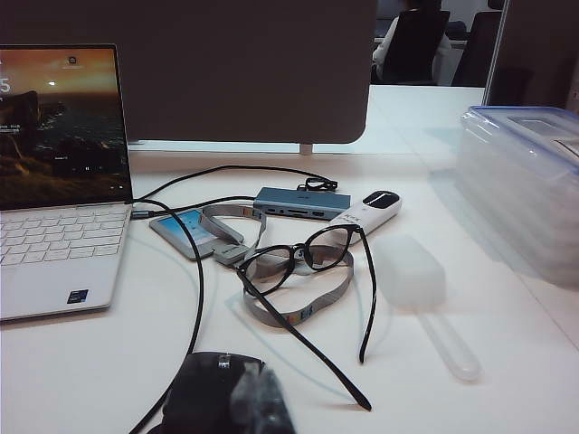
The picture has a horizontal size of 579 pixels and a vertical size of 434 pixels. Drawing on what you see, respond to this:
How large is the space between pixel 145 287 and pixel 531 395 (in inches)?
12.54

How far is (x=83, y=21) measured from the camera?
62.0 centimetres

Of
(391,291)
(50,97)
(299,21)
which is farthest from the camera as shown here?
(299,21)

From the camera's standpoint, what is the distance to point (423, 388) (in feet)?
0.93

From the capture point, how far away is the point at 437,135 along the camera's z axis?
2.812 ft

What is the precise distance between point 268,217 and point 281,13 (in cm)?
32.6

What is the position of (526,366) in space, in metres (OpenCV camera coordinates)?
(0.169, 0.110, 0.302)

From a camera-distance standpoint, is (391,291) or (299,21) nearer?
(391,291)

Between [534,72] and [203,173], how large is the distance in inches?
21.13

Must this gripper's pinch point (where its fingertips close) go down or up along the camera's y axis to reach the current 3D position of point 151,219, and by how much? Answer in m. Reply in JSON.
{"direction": "up", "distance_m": 0.033}

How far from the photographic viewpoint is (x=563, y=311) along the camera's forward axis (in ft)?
1.18

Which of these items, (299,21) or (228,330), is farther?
(299,21)

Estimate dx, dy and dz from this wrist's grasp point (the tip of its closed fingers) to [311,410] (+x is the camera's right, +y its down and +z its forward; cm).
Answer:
(2.0, 8.8, 17.1)

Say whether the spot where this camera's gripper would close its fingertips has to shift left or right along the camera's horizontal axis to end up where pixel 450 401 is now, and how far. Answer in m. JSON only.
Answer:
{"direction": "right", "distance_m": 0.112}

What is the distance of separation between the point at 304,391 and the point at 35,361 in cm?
19.6

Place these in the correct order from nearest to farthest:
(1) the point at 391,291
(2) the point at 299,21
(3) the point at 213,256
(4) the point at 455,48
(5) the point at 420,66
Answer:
(1) the point at 391,291, (3) the point at 213,256, (2) the point at 299,21, (5) the point at 420,66, (4) the point at 455,48

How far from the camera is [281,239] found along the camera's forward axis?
1.508 ft

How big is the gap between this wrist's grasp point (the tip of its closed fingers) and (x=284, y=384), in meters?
0.20

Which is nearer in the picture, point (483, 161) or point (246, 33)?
point (483, 161)

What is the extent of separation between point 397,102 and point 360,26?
0.55 metres

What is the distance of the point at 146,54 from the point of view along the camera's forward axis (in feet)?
2.11

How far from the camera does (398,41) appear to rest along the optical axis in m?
3.13

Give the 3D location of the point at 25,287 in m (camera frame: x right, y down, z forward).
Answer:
(-0.237, 0.063, 0.364)

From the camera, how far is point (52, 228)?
0.46 meters

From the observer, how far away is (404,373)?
294mm

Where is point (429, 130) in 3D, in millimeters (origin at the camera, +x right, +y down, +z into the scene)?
(289, -183, 885)

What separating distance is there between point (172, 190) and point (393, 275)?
0.34 metres
